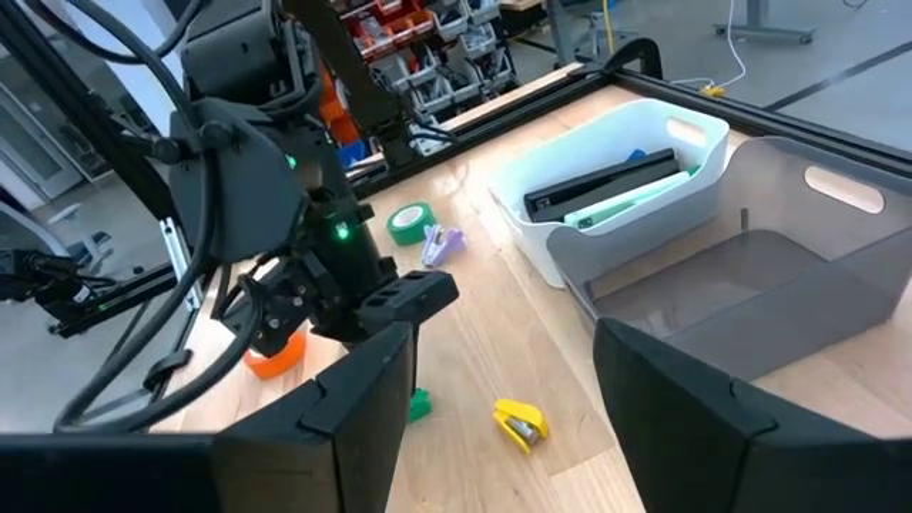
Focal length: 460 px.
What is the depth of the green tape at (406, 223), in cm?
57.7
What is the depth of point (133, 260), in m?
3.089
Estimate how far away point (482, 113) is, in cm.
83.8
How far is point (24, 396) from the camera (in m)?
2.533
